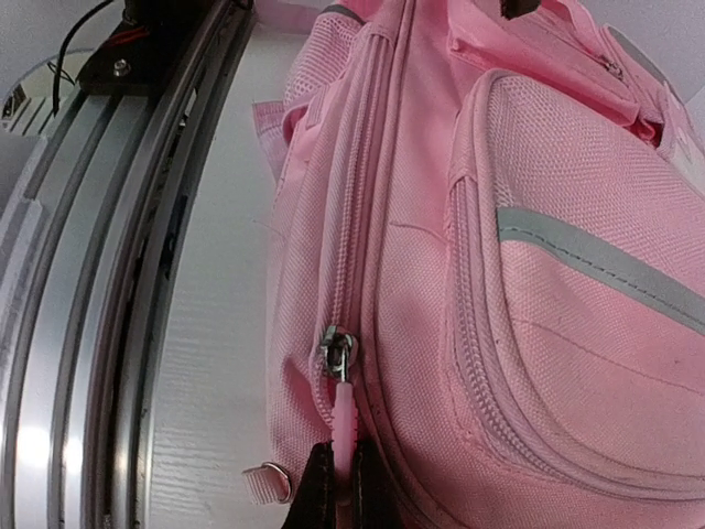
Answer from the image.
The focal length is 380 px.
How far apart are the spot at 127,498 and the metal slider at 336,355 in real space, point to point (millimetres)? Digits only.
138
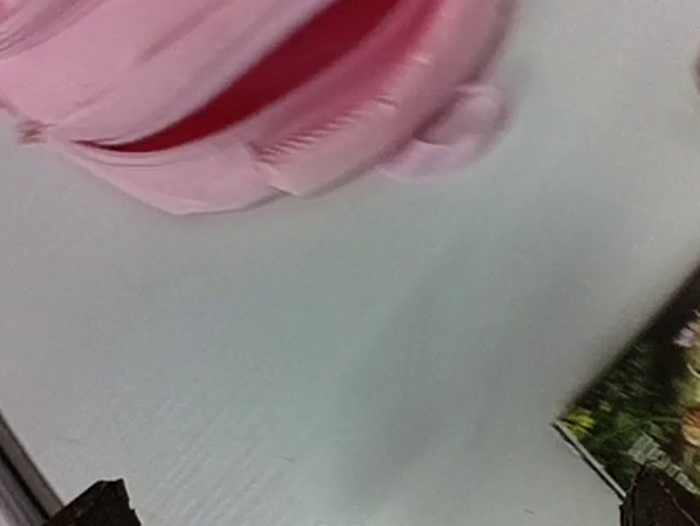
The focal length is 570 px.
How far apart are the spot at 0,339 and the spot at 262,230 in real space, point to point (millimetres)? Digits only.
177
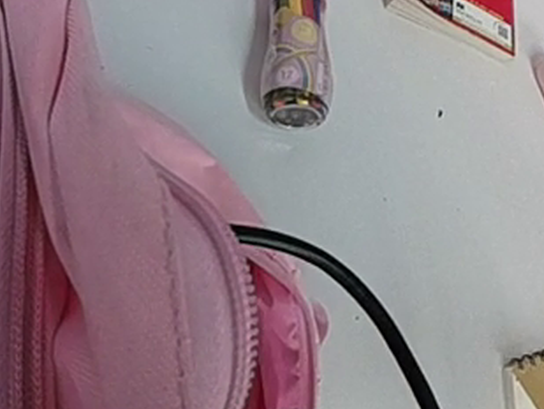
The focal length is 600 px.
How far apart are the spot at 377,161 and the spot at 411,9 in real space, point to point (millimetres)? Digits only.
140
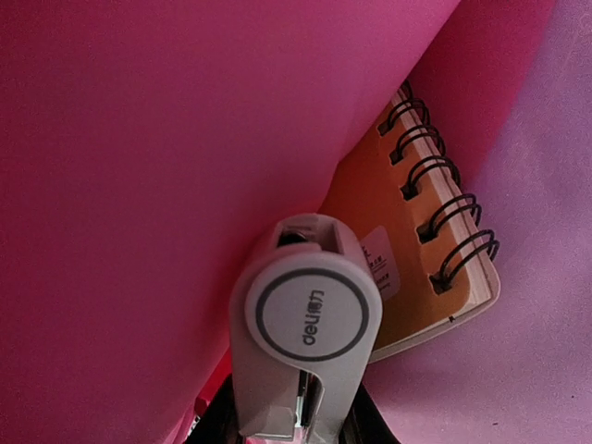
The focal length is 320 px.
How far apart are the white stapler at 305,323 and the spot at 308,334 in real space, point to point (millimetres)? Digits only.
3
